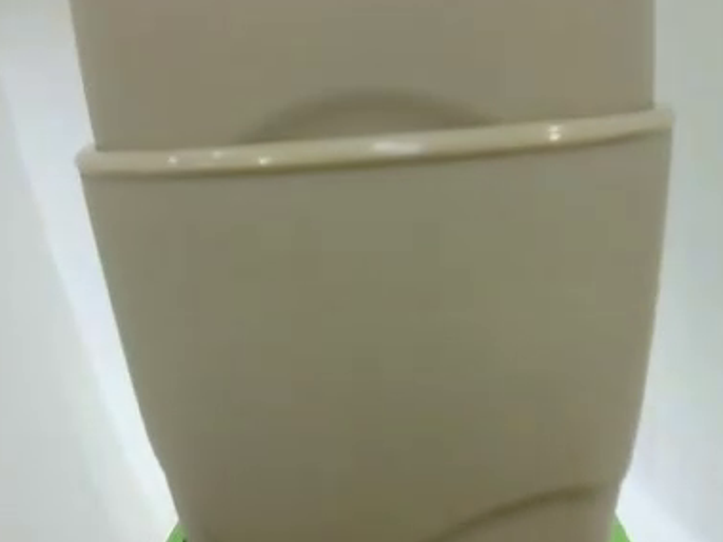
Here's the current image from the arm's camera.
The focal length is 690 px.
Report the depth value at the spot at (364, 77). (in cm) Digits only.
5.6

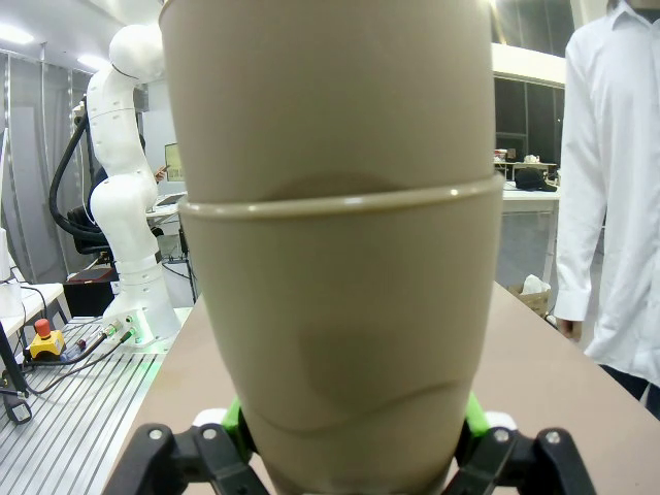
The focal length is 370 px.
Report the depth value at the spot at (287, 457). (in cm) Digits only.
8.8

